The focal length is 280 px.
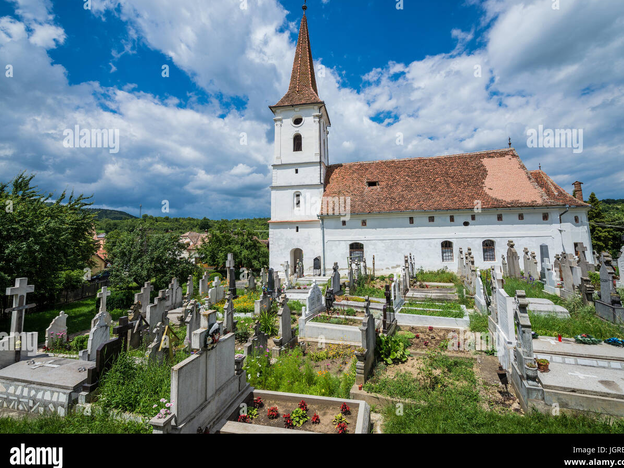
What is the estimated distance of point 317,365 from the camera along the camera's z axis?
7070mm

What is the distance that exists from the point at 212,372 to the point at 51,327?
8.52m

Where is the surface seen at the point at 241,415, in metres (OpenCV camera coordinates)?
(-1.06, 2.75, 4.39)

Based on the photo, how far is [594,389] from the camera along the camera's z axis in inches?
167

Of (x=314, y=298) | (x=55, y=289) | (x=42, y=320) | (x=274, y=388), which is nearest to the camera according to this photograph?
(x=274, y=388)

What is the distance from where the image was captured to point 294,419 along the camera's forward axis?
4.15m

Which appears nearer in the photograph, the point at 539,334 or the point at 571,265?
the point at 539,334

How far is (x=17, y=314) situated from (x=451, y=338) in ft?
37.9

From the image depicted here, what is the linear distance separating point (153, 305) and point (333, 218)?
14.4m

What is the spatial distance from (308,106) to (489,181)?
15307 millimetres

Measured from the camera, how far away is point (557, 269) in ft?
42.9

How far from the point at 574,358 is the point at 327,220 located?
18.0 metres

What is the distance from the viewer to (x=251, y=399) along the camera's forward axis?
16.1ft

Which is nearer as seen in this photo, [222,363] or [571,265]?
[222,363]

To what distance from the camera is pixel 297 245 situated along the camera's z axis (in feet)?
75.7

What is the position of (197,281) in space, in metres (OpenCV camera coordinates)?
(-9.64, 4.03, 24.42)

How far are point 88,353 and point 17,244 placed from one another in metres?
8.33

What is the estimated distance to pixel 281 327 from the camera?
8.14 metres

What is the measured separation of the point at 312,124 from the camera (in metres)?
23.4

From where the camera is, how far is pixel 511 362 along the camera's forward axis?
5585 mm

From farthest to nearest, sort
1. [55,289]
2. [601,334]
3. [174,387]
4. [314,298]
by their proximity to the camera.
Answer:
[55,289] > [314,298] > [601,334] > [174,387]

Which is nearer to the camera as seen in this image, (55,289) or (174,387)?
(174,387)

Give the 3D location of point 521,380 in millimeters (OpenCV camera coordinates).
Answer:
(3651, 2552, 4825)
